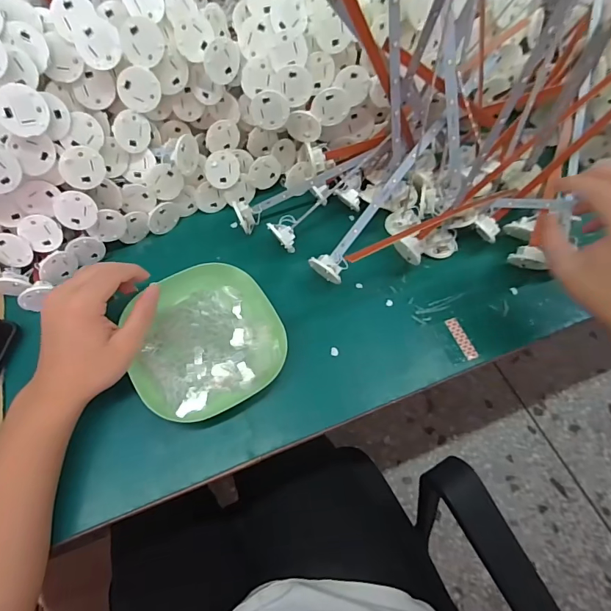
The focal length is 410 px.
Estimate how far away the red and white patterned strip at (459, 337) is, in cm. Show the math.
Edge pixels: (449, 319), (474, 359)
Real size ≈ 4.8 cm
Size in the image = √((474 − 449)² + (359 − 319)²) = 47 px
Depth = focal length × real size ÷ size in the image = 410 × 4.8 ÷ 47 = 41.9 cm
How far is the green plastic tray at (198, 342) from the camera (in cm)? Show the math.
Edge pixels: (208, 262), (208, 419)
Real size ≈ 15.1 cm
Size in the image = 419 − 262 = 157 px
Depth = focal length × real size ÷ size in the image = 410 × 15.1 ÷ 157 = 39.4 cm
